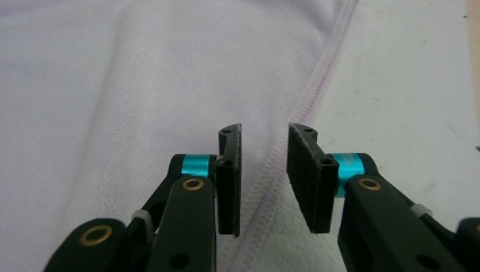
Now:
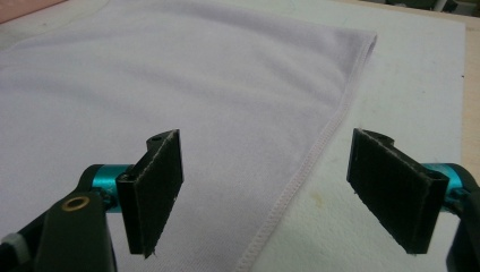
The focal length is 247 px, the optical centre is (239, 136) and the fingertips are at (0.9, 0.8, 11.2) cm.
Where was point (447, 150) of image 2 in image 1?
[461, 111]
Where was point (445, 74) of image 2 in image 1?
[445, 16]
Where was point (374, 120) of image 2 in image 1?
[371, 84]
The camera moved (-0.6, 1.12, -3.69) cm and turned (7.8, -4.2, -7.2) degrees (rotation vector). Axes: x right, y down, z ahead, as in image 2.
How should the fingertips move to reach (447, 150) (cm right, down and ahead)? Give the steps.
Same point in image 1: (461, 111)
Lens distortion: small
Without the rotation = (461, 111) rotated by (-7.8, 4.2, 7.2) degrees = (496, 175)
Shift in x = 496 - 447 = 49 px
Pixels from centre = 496 - 239 = 257 px
Depth = (focal length * move right - pixels from centre * move ahead) / shift = (247 * (-0.6) - 257 * (-3.69)) / 49 = (-148.2 - (-948.33)) / 49 = 800.13 / 49 = 16.3 cm
Right of the camera: about 14.0 cm
Down from the camera: about 0.9 cm
From the fingertips = (right, down, depth) - fingertips = (14.0, 0.9, 16.3) - (0.9, 0.8, 11.2) = (13.1, 0.1, 5.1) cm
Between the fingers? no
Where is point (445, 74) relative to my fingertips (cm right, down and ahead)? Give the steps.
Same point in image 1: (445, 16)
Lens distortion: small
Without the rotation = (445, 16) rotated by (-7.8, 4.2, 7.2) degrees = (478, 76)
Shift in x = 478 - 445 = 33 px
Pixels from centre = 478 - 239 = 239 px
Depth = (focal length * move right - pixels from centre * move ahead) / shift = (247 * (-0.6) - 239 * (-3.69)) / 33 = (-148.2 - (-881.91)) / 33 = 733.71 / 33 = 22.2 cm
Right of the camera: about 18.8 cm
Down from the camera: about -5.7 cm
From the fingertips = (right, down, depth) - fingertips = (18.8, -5.7, 22.2) - (0.9, 0.8, 11.2) = (17.9, -6.5, 11.0) cm
Between the fingers? no
